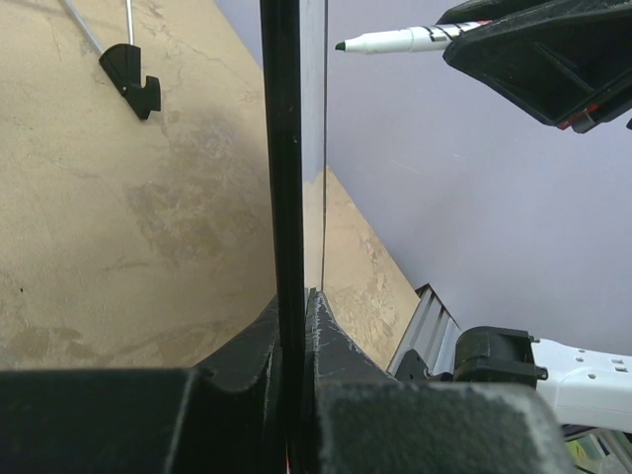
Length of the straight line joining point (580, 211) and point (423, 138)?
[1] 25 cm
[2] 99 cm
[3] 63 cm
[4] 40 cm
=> [1]
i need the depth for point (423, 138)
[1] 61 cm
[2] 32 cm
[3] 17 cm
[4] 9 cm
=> [1]
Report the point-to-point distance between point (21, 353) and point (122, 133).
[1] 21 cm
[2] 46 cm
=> [1]
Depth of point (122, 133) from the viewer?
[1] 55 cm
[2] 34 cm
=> [2]
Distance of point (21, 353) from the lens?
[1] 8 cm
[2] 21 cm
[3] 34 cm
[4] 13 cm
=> [2]
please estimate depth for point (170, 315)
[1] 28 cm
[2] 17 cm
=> [1]
